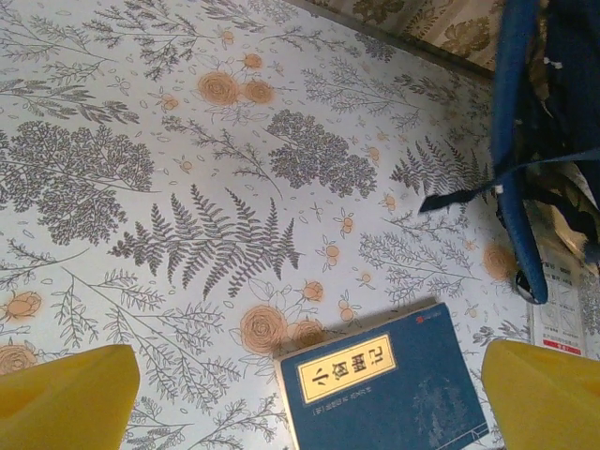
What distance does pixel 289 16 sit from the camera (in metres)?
0.43

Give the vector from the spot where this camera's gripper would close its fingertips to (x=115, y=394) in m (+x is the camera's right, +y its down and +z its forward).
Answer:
(-0.046, 0.005, -0.009)

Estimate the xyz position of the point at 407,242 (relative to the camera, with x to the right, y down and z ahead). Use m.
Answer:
(0.111, 0.018, 0.390)

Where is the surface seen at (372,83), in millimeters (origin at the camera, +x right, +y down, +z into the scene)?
(85, -174, 447)

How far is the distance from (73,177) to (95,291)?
95 millimetres

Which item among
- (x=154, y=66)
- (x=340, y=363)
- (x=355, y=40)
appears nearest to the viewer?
(x=340, y=363)

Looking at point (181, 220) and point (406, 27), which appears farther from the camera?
point (406, 27)

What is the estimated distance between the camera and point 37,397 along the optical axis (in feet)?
0.22

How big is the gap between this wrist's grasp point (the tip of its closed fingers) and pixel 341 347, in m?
0.23

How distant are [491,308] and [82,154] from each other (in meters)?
0.43

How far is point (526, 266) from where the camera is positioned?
1.243 ft

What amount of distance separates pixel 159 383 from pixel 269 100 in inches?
11.17

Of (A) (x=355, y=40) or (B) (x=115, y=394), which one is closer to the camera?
(B) (x=115, y=394)

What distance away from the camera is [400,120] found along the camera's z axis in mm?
444

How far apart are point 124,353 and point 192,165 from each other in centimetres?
26.4

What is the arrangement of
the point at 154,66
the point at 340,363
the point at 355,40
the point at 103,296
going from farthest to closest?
1. the point at 355,40
2. the point at 154,66
3. the point at 340,363
4. the point at 103,296

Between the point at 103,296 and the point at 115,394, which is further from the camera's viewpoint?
the point at 103,296

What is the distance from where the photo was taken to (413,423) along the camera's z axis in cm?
31.8

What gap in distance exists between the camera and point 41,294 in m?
0.26

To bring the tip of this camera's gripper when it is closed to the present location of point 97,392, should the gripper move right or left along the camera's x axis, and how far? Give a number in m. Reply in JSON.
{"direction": "left", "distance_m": 0.046}

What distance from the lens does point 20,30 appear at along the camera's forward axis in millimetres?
314

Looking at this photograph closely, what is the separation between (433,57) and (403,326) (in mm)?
386

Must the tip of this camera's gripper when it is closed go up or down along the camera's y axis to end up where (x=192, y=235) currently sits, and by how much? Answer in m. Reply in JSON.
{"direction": "up", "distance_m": 0.026}

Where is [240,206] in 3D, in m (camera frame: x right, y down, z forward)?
(-0.058, -0.017, 0.335)

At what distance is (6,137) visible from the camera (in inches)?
11.19

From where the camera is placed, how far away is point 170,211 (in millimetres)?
312

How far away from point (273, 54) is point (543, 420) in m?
0.41
